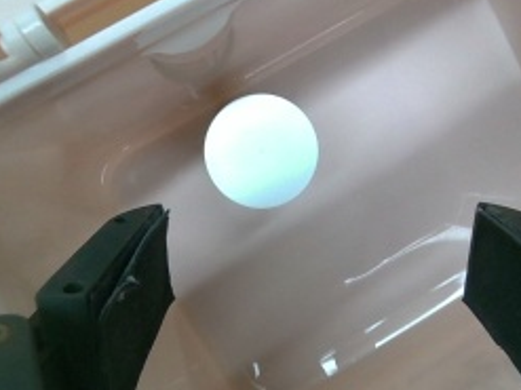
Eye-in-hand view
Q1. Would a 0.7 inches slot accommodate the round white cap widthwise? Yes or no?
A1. No

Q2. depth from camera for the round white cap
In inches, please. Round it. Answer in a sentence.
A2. Its depth is about 6 inches.

